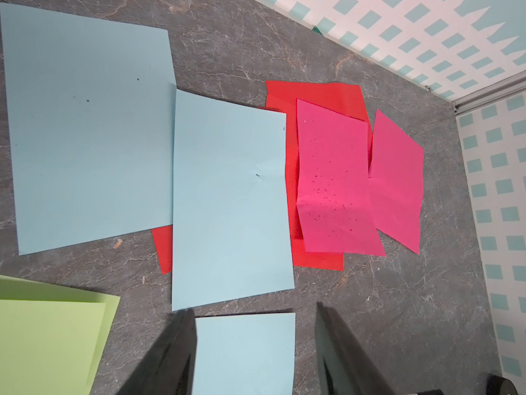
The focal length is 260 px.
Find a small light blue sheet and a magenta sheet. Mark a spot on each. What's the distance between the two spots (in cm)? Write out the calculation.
Small light blue sheet: pixel (244, 374), depth ≈ 27.3 cm
Magenta sheet: pixel (338, 226), depth ≈ 36.6 cm
Gap across the image ≈ 18.1 cm
Depth gap = 36.6 − 27.3 = 9.3 cm
Straight-line distance = √(gap across the image² + depth gap²) = √(18.1² + 9.3²) = 20.3 cm
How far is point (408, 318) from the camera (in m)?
0.414
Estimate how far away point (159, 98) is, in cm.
28.9
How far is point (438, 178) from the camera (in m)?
0.548
